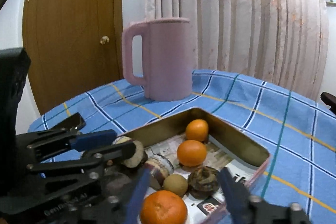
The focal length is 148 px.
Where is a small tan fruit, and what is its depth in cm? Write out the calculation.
Pixel: (175, 185)
Opposite edges: (164, 179), (187, 189)
Span in pixels = sqrt((187 - 164)**2 + (189 - 179)**2) = 25 px
Actual span ~ 2.7 cm
Depth = focal length * actual span / span in pixels = 148 * 2.7 / 25 = 16.0 cm
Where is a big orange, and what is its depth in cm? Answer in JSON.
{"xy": [163, 213], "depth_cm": 11.4}
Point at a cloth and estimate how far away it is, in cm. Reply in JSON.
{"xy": [296, 137], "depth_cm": 24.1}
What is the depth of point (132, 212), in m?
0.07
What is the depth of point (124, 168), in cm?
18.6
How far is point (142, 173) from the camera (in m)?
0.10
